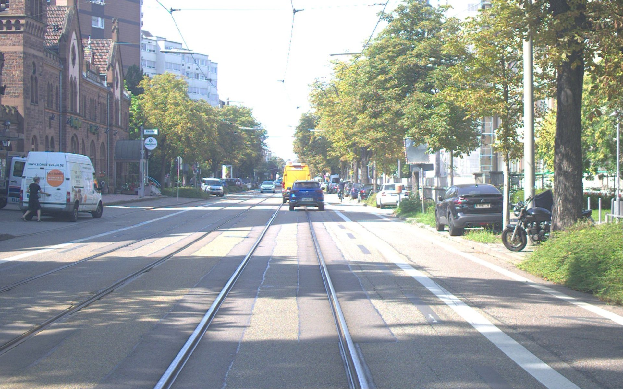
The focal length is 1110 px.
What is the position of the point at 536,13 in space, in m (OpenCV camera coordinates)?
(5.07, -3.94, 24.89)

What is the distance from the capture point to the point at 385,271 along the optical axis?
1811 cm

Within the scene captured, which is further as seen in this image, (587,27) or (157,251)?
(157,251)

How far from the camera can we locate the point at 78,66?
226 ft

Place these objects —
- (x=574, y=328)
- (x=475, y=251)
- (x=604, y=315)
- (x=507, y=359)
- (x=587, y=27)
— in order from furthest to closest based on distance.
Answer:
(x=475, y=251) → (x=587, y=27) → (x=604, y=315) → (x=574, y=328) → (x=507, y=359)

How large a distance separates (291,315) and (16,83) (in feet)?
154

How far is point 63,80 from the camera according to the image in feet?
218

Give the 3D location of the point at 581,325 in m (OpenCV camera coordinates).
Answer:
(2.91, 1.43, 11.88)

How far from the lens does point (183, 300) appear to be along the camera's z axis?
1368cm

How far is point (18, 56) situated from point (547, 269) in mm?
45556

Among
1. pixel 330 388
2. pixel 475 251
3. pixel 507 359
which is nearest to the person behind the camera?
pixel 330 388

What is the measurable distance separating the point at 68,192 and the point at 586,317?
31.2m

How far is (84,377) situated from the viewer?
8247mm

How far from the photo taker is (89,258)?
67.1 feet

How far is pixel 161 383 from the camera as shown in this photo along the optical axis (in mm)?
8290

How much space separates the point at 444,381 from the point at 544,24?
17476 millimetres

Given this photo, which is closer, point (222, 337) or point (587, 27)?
point (222, 337)

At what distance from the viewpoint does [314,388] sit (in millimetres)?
7998

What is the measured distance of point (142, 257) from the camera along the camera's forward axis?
68.4ft

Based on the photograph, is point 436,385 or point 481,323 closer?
point 436,385

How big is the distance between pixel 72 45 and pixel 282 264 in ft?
170

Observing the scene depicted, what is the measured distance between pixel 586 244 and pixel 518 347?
9.07 metres

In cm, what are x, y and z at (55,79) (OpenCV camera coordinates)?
(-1437, -623, 6284)
